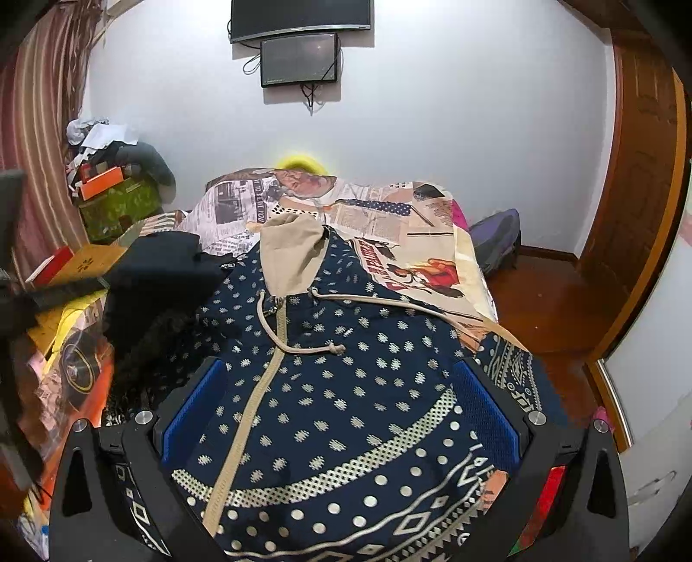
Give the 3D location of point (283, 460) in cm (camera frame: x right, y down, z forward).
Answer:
(-4.3, 13.8, 17.6)

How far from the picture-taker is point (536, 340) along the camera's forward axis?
100.1 cm

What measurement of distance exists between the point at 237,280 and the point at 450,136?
141.6cm

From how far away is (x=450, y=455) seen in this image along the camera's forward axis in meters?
0.17

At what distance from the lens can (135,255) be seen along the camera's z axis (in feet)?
1.47

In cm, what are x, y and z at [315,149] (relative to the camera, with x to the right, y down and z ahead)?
(-11.8, -76.8, 135.2)

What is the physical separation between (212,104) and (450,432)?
1747mm

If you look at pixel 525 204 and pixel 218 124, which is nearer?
pixel 218 124

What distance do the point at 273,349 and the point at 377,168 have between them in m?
1.35

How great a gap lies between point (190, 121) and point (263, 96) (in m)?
0.49

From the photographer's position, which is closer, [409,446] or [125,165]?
[409,446]

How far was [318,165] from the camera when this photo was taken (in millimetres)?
1407

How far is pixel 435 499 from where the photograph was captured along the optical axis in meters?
0.14

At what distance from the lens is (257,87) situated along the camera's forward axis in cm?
112.2

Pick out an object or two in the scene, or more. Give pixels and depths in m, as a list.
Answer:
- hoodie [346,389]: 0.239 m
- bed [433,241]: 0.641 m

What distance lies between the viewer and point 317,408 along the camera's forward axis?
220mm

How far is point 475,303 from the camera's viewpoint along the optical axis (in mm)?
495

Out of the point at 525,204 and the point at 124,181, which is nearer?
the point at 124,181
